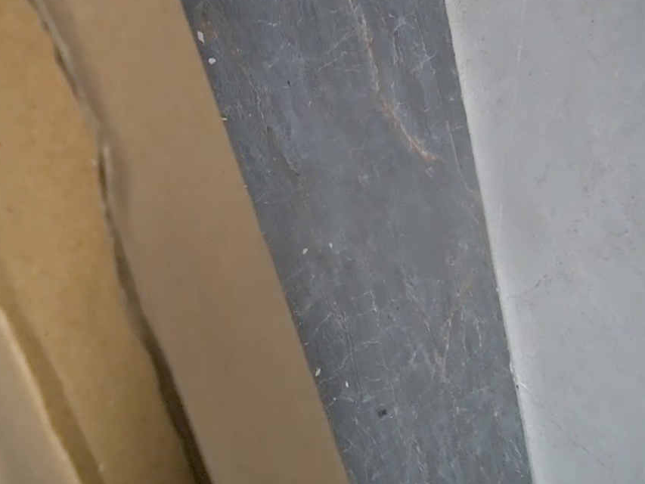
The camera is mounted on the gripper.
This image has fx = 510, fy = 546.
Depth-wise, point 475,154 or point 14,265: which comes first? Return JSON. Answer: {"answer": "point 14,265"}
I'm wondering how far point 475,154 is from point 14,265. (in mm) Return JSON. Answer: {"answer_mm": 475}
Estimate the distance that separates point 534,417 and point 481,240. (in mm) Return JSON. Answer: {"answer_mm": 163}
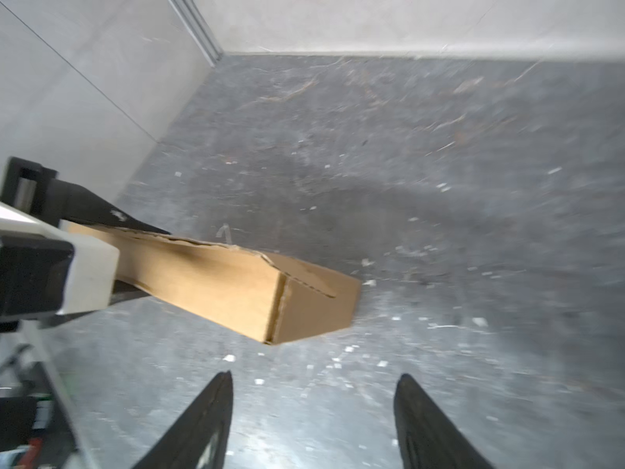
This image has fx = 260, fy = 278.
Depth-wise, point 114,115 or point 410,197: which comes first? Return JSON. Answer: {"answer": "point 410,197"}
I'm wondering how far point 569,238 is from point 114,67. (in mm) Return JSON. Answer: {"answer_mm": 848}
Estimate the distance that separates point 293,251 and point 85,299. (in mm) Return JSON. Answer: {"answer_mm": 253}
